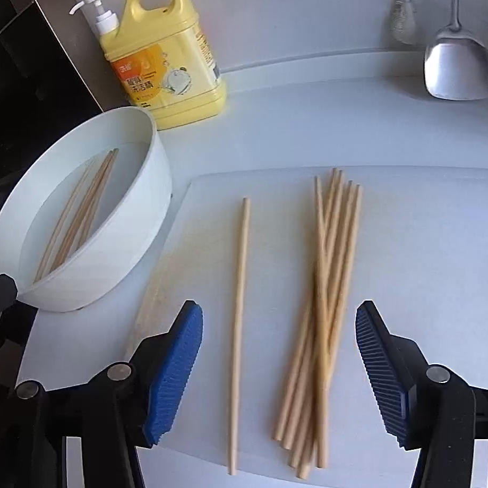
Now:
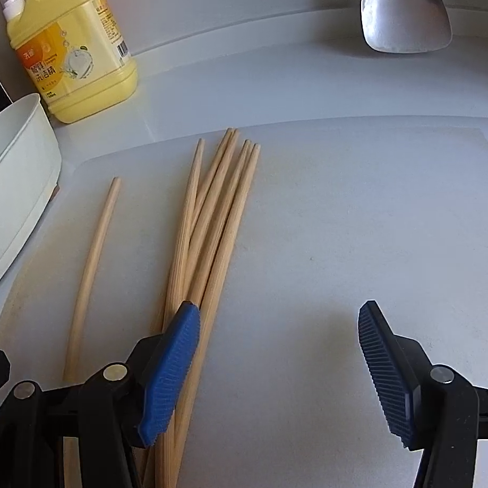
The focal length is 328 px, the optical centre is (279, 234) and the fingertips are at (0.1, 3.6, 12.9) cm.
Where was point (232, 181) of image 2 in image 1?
[346, 215]
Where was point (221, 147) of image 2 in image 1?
[332, 185]
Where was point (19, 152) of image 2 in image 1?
[151, 164]
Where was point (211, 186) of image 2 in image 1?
[332, 217]
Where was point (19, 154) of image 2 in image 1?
[151, 166]
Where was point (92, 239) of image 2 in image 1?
[233, 247]
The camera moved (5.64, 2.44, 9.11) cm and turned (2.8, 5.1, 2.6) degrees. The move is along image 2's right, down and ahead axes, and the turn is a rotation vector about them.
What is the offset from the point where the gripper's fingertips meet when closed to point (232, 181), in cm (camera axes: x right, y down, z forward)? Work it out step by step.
In image 1: (346, 215)
Lens distortion: small
Without the rotation = (346, 215) rotated by (-2.8, -5.1, -2.6) degrees = (315, 229)
Parallax in x = 315 - 232 = 83 px
Pixels from centre = 315 - 279 = 36 px
Depth = (focal length * move right - pixels from centre * move ahead) / parallax = (328 * 5.64 - 36 * 9.11) / 83 = (1849.92 - 327.96) / 83 = 1521.96 / 83 = 18.3 cm
Right of the camera = (x - centre x) * depth / focal length = (232 - 279) * 18.3 / 328 = -2.6 cm
Down from the camera = (y - centre y) * depth / focal length = (181 - 234) * 18.3 / 328 = -3.0 cm
From the fingertips = (right, down, depth) - fingertips = (-2.6, -3.0, 18.3) - (0.1, 3.6, 12.9) = (-2.7, -6.6, 5.4) cm
Between the fingers? no
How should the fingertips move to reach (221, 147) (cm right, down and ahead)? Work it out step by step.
In image 1: (332, 185)
Lens distortion: small
Without the rotation = (332, 185) rotated by (-2.8, -5.1, -2.6) degrees = (300, 200)
Parallax in x = 300 - 221 = 79 px
Pixels from centre = 300 - 279 = 21 px
Depth = (focal length * move right - pixels from centre * move ahead) / parallax = (328 * 5.64 - 21 * 9.11) / 79 = (1849.92 - 191.31) / 79 = 1658.61 / 79 = 21.0 cm
Right of the camera ~ -3.9 cm
Down from the camera ~ -5.8 cm
From the fingertips = (right, down, depth) - fingertips = (-3.9, -5.8, 21.0) - (0.1, 3.6, 12.9) = (-4.0, -9.4, 8.1) cm
Between the fingers? no
